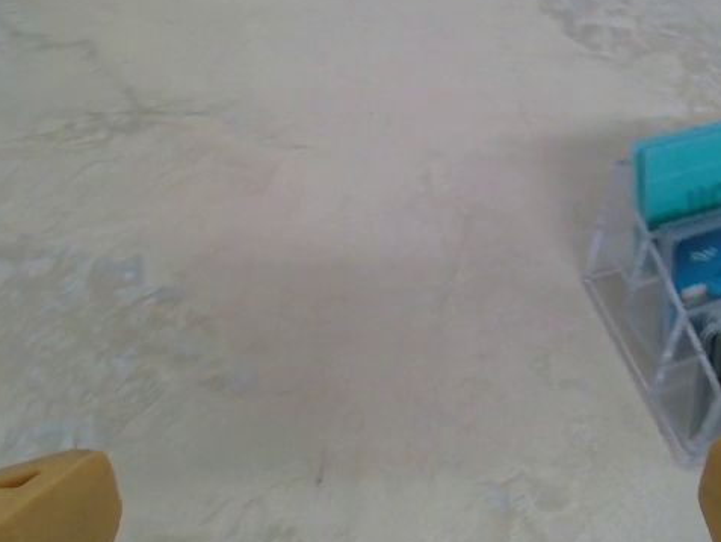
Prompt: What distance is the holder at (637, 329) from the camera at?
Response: 262 millimetres

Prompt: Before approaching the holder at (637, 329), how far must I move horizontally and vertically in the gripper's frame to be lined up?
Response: Right: 105 millimetres, down: 73 millimetres

